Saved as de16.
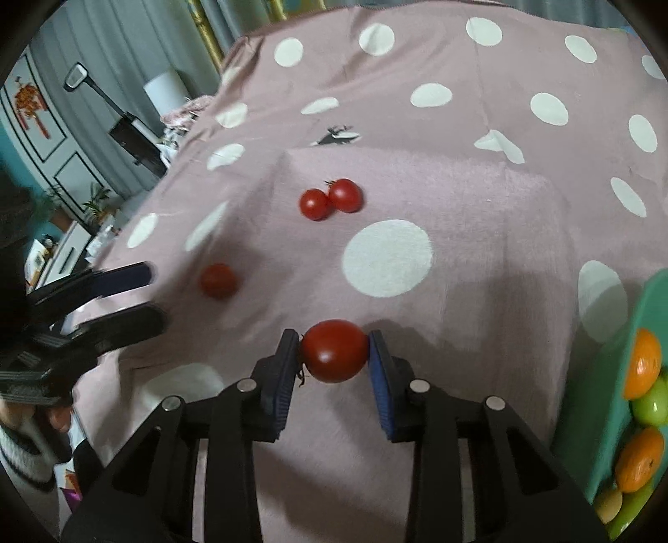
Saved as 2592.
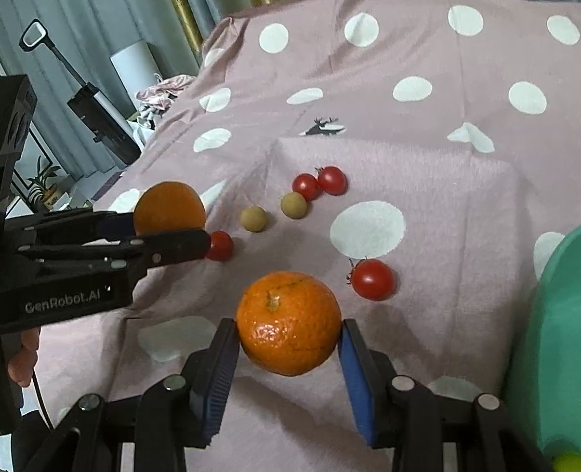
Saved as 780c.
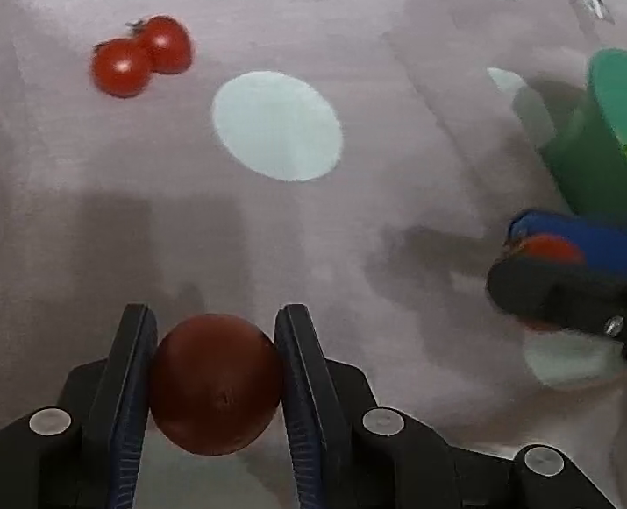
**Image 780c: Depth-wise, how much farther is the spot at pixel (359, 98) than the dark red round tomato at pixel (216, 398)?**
7.3 inches

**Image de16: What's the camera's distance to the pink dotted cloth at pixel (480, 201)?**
6.9 inches

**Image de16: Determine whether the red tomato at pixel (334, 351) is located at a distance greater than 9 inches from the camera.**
no

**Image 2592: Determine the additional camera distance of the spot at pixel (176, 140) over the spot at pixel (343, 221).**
9.8 inches

